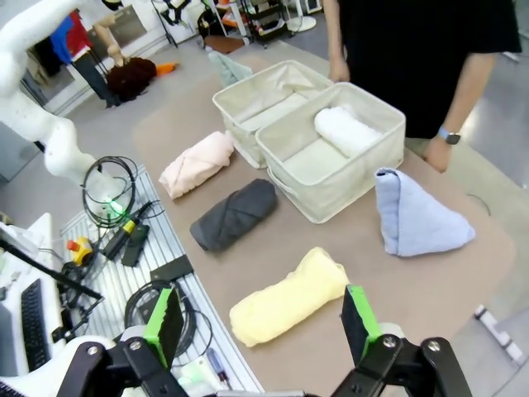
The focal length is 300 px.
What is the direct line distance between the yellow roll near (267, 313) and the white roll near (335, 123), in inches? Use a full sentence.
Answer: Taking depth into account, the yellow roll near (267, 313) and the white roll near (335, 123) are 18.4in apart.
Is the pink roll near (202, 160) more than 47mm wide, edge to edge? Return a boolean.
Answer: True
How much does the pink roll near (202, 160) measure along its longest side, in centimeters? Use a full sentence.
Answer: Measured end to end, the pink roll near (202, 160) is approximately 21.3cm.
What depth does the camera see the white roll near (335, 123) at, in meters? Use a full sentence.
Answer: The distance from the camera to the white roll near (335, 123) is 0.702m.
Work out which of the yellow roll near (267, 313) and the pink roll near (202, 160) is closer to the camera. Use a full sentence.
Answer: Of the yellow roll near (267, 313) and the pink roll near (202, 160), nearest the camera position is the yellow roll.
